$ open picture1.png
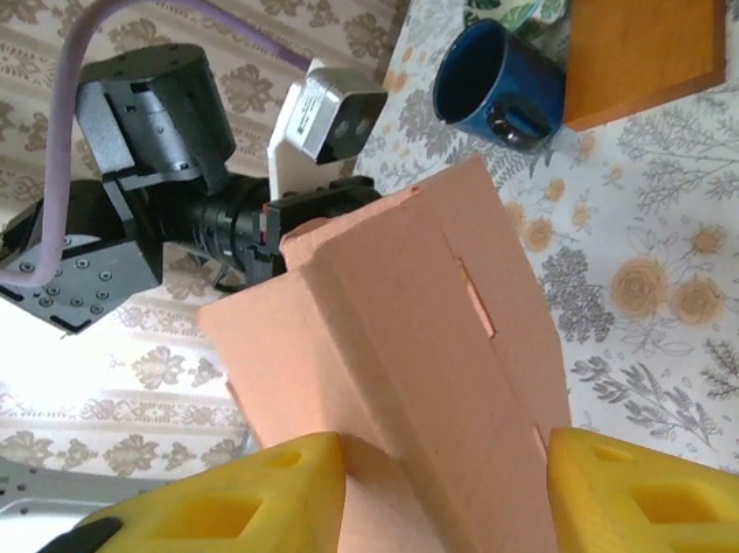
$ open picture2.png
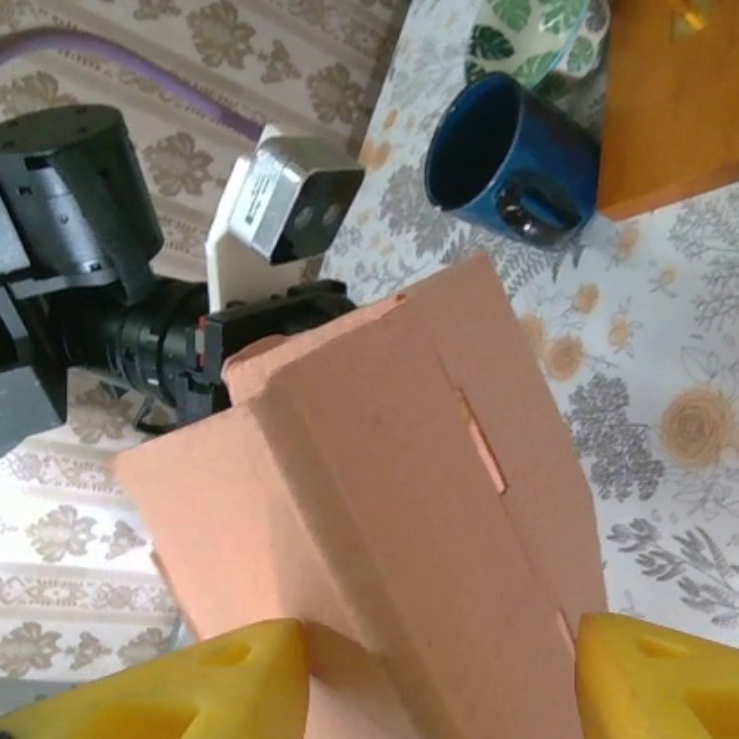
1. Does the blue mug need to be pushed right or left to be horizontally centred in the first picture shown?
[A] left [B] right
A
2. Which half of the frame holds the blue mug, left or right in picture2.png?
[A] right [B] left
A
